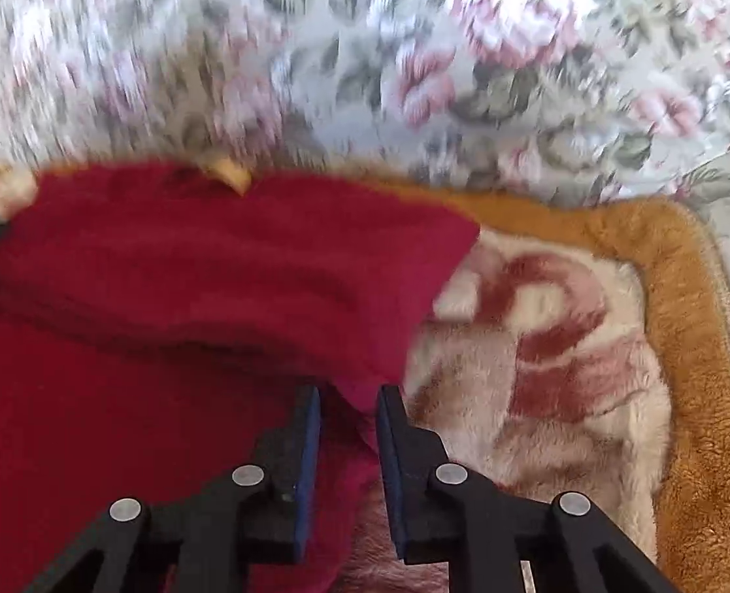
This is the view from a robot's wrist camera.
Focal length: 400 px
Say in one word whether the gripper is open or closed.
Open
How far from the camera would you say the spot at pixel [229, 175] is? Round it. Spell it out.
Thirty-two centimetres
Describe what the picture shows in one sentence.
A black gripper reaches over a dark red cloth lying on a plush cream and reddish-brown patterned blanket with a golden-brown border, with floral fabric behind it.
pixel [208, 64] further than 70 centimetres from cam
No
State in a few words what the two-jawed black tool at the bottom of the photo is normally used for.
Gripping and picking up objects
Estimate the camera's range to pixel [6, 353]. Round it. Spell it out.
Twenty centimetres
Looking at this photo, what's the depth of pixel [487, 70]? Round it. Spell it out.
Twenty-six centimetres
